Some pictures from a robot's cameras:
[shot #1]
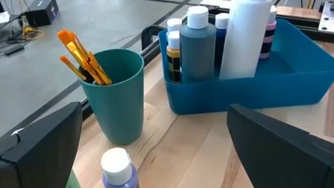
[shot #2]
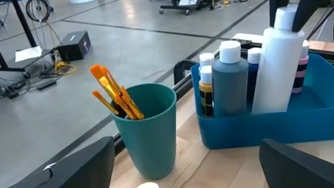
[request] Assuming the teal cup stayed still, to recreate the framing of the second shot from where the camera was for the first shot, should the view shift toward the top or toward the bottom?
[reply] toward the top
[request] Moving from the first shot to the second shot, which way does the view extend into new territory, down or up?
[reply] up
